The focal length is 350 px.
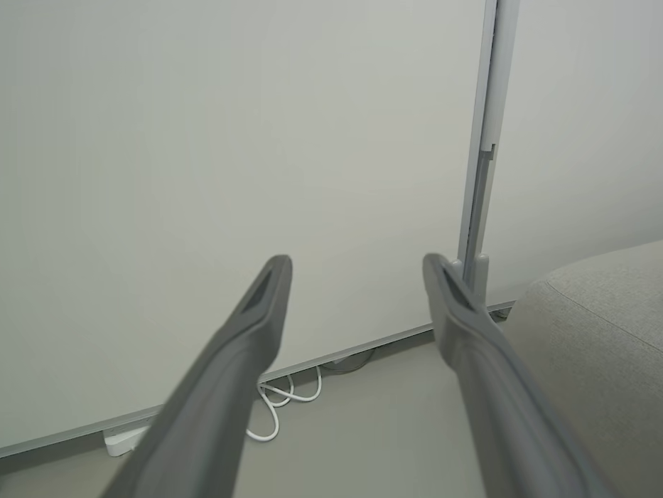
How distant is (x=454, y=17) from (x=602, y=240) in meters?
0.79

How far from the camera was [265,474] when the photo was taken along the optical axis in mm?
616

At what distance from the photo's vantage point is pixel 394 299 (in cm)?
76.8

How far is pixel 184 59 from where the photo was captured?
48.4 cm

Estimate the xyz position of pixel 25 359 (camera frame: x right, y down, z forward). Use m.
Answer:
(-0.472, 0.171, 0.569)

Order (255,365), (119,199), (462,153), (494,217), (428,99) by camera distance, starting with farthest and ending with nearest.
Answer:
(494,217) → (462,153) → (428,99) → (119,199) → (255,365)

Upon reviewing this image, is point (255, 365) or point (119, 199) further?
point (119, 199)

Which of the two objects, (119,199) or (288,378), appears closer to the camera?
(119,199)

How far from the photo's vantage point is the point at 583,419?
0.42 m

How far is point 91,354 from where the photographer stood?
0.60 metres

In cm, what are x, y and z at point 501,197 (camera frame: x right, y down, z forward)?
(38.9, -11.8, 75.6)

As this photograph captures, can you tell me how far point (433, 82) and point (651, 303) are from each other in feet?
1.58

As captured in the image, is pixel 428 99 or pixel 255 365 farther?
pixel 428 99

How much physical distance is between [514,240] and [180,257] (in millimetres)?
733

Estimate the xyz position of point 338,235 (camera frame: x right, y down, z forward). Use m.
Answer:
(0.016, -0.025, 0.662)

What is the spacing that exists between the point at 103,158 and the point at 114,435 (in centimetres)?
50.5

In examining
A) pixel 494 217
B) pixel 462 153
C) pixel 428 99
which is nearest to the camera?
pixel 428 99

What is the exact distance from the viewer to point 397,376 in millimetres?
796

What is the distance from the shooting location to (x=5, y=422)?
595 mm

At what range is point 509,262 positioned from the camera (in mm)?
848

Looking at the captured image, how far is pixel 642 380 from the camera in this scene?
35.4 centimetres

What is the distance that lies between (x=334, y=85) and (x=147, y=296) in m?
0.46

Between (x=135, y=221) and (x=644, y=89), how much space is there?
1.15m
